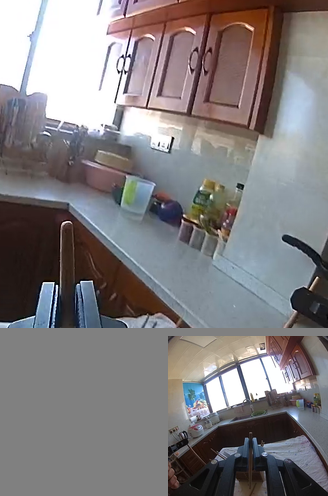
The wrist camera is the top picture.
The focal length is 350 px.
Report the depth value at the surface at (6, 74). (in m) 1.80
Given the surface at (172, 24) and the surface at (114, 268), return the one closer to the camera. surface at (114, 268)
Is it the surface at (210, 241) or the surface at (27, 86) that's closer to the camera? surface at (210, 241)
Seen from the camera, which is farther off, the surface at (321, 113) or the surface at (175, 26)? surface at (175, 26)
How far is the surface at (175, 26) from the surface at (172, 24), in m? 0.03
